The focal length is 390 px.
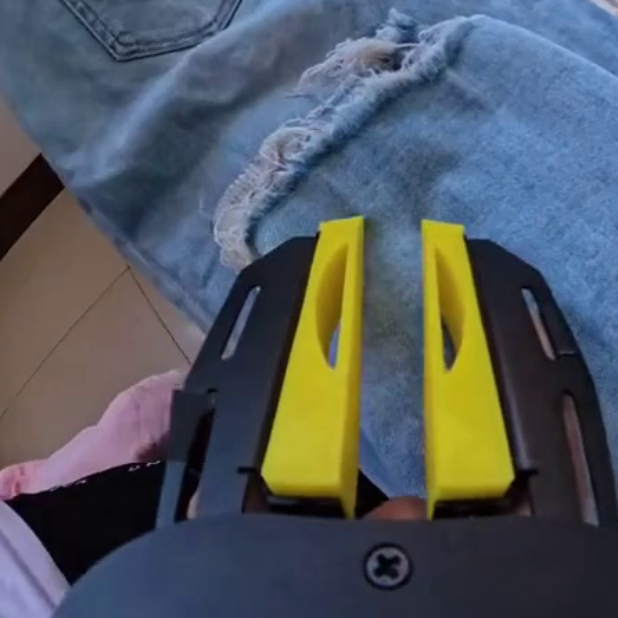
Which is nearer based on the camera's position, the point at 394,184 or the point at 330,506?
the point at 330,506

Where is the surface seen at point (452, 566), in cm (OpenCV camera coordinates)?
(1.8, 3.6, 4.5)

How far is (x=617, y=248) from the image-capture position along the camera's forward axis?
4.80 inches

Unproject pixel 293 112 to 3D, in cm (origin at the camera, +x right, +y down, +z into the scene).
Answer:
(-1.1, -10.0, 18.5)

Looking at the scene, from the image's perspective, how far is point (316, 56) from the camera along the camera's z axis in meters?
0.19

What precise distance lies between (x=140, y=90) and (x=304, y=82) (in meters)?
0.12

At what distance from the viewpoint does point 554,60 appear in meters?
0.13

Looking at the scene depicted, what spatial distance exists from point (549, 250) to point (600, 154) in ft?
0.17

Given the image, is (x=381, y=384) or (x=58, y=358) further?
(x=58, y=358)

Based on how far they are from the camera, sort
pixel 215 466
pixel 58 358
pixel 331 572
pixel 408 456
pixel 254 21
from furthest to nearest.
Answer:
pixel 58 358 → pixel 254 21 → pixel 408 456 → pixel 215 466 → pixel 331 572

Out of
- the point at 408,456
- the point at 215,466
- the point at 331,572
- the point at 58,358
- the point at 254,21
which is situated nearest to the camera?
the point at 331,572

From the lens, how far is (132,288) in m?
0.98

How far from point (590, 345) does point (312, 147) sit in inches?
5.91

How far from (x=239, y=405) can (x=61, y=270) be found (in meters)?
1.25

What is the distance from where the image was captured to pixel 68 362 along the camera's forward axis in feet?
3.23

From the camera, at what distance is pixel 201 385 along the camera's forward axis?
8.2 cm

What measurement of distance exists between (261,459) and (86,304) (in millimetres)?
1128

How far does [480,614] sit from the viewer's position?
1.55 inches

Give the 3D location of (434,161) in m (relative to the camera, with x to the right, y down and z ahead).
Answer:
(0.054, -0.065, 0.157)

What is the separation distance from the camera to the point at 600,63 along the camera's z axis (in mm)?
138

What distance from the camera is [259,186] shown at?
181 millimetres

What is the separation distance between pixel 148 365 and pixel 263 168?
2.763ft

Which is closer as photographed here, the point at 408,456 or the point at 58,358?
the point at 408,456
